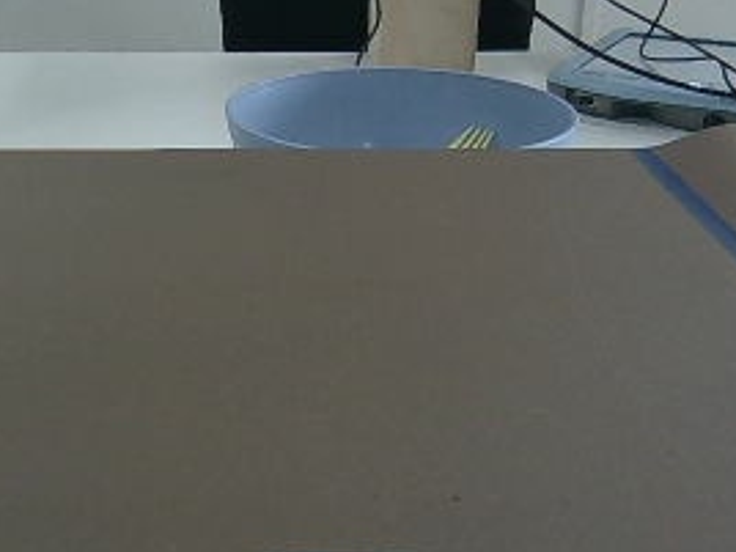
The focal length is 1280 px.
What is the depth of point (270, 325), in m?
0.438
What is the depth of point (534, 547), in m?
0.317
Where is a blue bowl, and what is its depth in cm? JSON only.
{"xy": [347, 105], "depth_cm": 78.9}
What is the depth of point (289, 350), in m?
0.420
